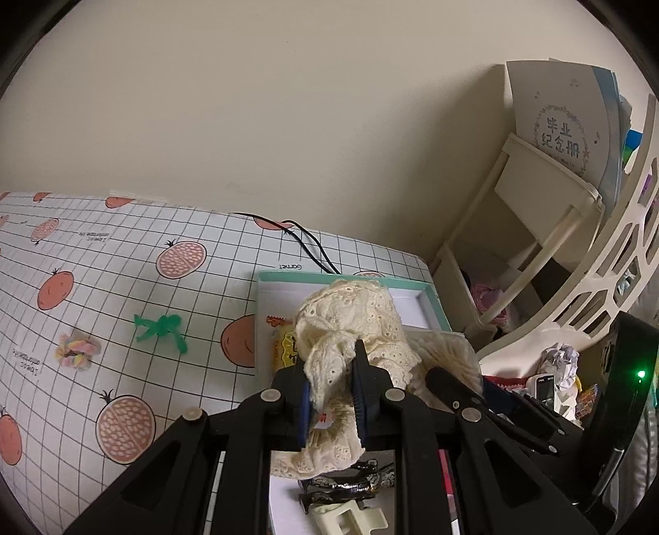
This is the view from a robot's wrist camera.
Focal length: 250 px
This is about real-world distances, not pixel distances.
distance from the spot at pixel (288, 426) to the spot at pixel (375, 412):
0.03 m
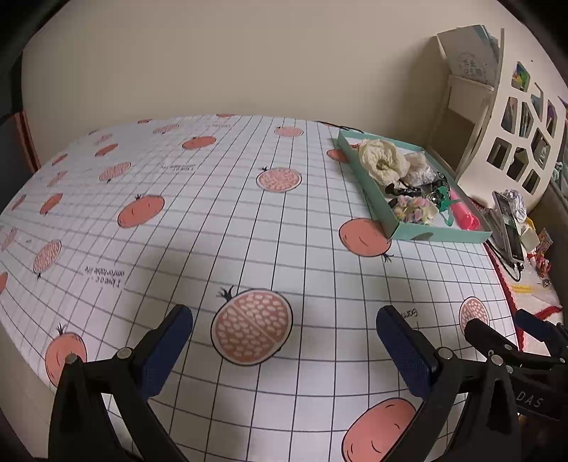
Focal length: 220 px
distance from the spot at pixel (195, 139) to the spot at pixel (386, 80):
0.55 m
